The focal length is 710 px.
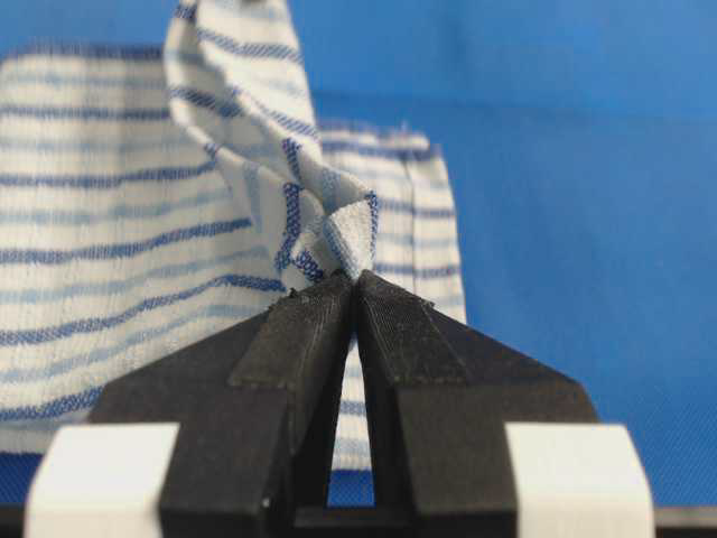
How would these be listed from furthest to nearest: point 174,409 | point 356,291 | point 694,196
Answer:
point 694,196 → point 356,291 → point 174,409

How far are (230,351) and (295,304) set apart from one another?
2.8 cm

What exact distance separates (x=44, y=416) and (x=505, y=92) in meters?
0.226

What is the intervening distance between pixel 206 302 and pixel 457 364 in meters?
0.150

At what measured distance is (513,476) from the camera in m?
0.071

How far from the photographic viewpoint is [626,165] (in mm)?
304

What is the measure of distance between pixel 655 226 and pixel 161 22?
9.08 inches

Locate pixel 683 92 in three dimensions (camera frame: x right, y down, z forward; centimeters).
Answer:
(15.5, -8.0, 32.9)

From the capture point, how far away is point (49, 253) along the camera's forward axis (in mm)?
245

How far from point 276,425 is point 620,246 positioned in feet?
0.759

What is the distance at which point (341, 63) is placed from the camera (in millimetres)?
316

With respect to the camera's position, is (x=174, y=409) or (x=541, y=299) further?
(x=541, y=299)

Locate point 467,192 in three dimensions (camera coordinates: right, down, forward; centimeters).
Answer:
(4.8, -2.9, 28.7)

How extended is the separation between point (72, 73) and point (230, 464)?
252mm

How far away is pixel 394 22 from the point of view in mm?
331

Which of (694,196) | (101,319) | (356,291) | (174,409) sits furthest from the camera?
(694,196)

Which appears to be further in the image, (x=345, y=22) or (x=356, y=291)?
(x=345, y=22)

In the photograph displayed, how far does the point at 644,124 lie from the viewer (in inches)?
12.48

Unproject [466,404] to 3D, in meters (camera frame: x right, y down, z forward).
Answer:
(0.015, 0.017, 0.090)

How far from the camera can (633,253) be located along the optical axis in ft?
0.924

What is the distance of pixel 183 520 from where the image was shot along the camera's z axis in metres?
0.068

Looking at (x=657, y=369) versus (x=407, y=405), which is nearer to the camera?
(x=407, y=405)

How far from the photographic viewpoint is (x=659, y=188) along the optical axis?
299mm
